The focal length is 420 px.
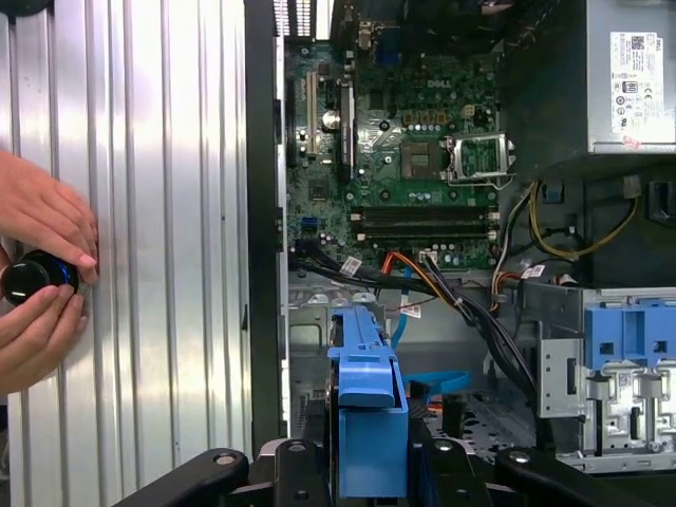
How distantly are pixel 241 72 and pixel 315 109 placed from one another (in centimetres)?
10.0

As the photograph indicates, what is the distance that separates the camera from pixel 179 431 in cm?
46.1

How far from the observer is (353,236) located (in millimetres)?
449

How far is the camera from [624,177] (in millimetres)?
396

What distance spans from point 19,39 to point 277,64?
34.6 centimetres

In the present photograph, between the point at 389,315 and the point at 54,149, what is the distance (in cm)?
39.7

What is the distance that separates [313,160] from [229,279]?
158mm

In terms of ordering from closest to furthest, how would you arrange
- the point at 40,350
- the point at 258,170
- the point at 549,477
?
1. the point at 549,477
2. the point at 258,170
3. the point at 40,350

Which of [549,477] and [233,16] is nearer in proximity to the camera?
[549,477]

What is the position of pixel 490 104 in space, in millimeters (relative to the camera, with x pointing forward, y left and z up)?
(456, -170, 169)

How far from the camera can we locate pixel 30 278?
1.310 ft

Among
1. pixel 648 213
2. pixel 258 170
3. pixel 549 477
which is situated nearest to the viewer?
pixel 549 477

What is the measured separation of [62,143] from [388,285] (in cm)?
37.9

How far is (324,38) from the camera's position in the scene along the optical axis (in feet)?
1.460

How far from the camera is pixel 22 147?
1.462ft

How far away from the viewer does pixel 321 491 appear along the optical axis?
88 millimetres

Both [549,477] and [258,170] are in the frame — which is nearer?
[549,477]

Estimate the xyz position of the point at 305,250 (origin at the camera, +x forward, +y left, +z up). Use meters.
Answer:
(0.419, 0.029, 0.007)

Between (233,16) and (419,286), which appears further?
(233,16)

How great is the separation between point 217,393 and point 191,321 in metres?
0.084

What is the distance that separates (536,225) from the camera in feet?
1.428

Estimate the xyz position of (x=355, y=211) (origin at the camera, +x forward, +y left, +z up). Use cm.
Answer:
(43.5, -2.1, 4.8)

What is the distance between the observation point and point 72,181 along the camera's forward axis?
0.449 meters
